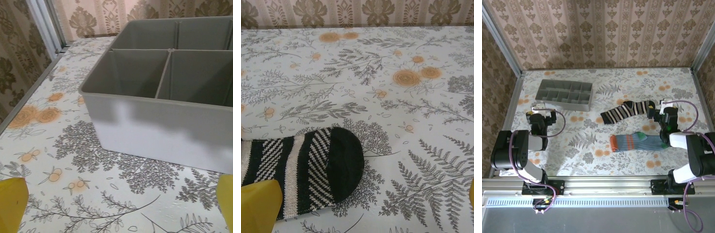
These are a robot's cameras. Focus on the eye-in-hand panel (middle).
Is the tool tip left of the black-and-cream sock at (289, 170)? no
How far in the gripper's pointing direction does the black-and-cream sock at (289, 170) lie beyond the fingertips in inches? 2.6
